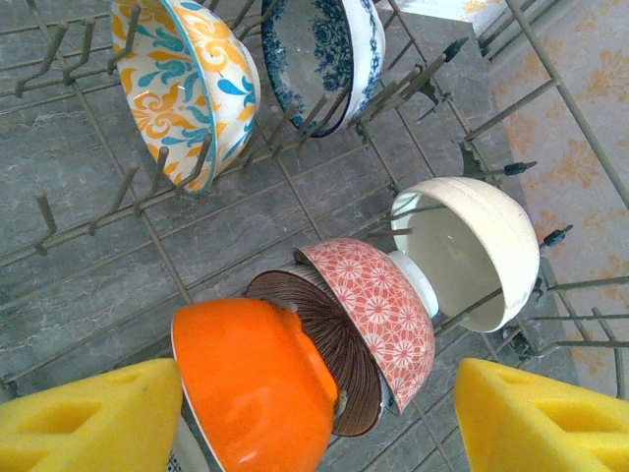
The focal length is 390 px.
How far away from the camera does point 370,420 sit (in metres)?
0.211

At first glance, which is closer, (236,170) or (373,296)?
(373,296)

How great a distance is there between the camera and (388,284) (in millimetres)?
201

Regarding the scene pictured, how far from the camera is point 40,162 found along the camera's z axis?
27.7 centimetres

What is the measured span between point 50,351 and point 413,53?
44.8 cm

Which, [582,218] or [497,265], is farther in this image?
[582,218]

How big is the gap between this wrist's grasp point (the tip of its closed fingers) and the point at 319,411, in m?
0.103

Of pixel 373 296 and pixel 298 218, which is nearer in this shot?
pixel 373 296

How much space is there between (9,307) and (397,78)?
1.324 ft

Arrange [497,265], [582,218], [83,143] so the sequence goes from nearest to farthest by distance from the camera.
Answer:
[497,265] < [83,143] < [582,218]

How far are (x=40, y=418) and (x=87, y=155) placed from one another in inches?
10.69

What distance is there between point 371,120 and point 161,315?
0.269m

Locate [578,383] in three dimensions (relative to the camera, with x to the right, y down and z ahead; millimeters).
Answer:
(275, 159, 403)

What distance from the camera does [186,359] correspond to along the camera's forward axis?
0.168 meters

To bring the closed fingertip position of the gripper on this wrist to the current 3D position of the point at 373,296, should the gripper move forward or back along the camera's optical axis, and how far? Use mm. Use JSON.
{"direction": "forward", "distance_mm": 101}

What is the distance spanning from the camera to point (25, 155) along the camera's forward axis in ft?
0.902

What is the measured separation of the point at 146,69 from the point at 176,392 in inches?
9.47

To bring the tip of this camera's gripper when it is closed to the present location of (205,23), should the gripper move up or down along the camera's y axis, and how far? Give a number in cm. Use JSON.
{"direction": "up", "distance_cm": 14.1}

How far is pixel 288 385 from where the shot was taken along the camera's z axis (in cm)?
17.6

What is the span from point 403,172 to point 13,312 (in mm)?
340

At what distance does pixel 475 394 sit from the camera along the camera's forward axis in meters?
0.083

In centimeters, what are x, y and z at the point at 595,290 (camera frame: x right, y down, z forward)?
(32.1, 6.7, 44.2)

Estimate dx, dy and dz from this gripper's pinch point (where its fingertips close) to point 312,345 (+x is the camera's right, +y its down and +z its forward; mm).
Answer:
(-4, 22, 101)

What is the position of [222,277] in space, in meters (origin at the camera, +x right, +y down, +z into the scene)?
(-0.075, 0.035, 0.302)

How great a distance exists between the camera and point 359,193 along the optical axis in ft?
1.203

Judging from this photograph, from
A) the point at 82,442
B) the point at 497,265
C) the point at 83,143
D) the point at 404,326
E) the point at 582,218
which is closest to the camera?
the point at 82,442

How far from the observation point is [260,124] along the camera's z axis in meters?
0.348
